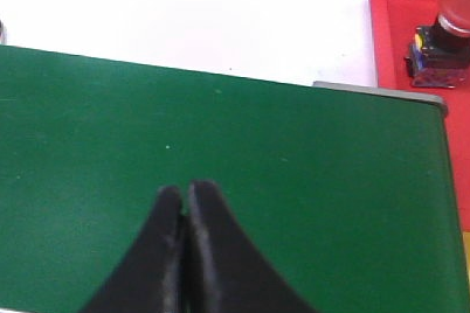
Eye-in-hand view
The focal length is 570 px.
hmm, the red button... left of my hand or right?
A. left
B. right
-> B
the depth at the red button?
A. 37 centimetres
B. 68 centimetres
C. 124 centimetres
-> A
